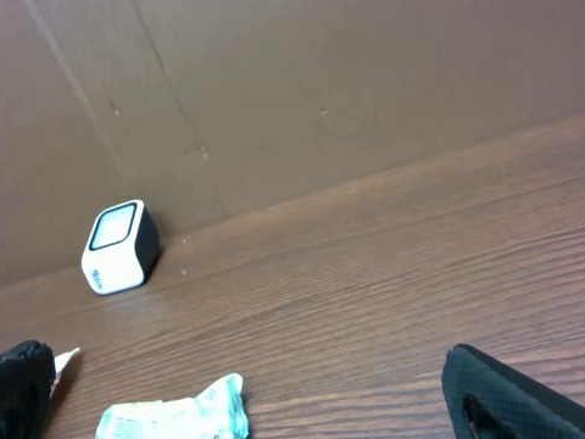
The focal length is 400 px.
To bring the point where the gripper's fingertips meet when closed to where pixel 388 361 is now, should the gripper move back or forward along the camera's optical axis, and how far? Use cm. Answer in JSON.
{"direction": "forward", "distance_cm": 22.0}

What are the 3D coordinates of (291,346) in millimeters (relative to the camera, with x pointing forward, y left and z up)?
(357, 1, -114)

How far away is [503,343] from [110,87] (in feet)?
1.886

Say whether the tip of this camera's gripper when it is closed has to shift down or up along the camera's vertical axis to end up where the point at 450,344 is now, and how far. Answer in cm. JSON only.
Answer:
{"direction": "down", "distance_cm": 6.0}

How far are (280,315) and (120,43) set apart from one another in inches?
17.10

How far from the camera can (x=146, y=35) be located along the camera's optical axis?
0.528 metres

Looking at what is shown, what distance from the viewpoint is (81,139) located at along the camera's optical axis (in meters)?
0.605

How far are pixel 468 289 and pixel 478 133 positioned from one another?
1.051 ft

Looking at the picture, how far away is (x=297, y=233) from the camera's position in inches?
21.20

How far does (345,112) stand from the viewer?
1.900ft

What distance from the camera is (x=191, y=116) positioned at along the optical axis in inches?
23.02

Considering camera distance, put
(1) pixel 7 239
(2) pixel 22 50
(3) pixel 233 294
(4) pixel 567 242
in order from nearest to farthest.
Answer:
1. (4) pixel 567 242
2. (3) pixel 233 294
3. (2) pixel 22 50
4. (1) pixel 7 239

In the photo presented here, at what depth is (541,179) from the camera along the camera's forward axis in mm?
465

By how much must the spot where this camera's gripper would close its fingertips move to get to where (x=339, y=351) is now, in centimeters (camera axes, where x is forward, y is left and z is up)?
(24.2, -4.8, -7.6)

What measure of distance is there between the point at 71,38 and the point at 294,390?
546 millimetres

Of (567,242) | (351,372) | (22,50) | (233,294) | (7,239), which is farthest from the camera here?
(7,239)

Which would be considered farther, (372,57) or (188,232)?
(188,232)

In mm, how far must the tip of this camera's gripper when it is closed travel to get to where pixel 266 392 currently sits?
251

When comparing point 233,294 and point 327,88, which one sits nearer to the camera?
point 233,294

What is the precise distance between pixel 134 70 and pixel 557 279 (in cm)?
55.7

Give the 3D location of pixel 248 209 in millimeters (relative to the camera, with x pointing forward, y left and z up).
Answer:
(657, 75, 17)

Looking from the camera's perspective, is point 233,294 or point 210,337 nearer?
point 210,337

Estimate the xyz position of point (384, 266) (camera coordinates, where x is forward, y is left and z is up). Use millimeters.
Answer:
(417, -93, -48)

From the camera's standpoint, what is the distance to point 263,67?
549 mm

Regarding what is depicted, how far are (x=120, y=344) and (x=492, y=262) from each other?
1.315 ft

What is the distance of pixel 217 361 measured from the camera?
1.214 feet

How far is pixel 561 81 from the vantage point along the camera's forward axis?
555 mm
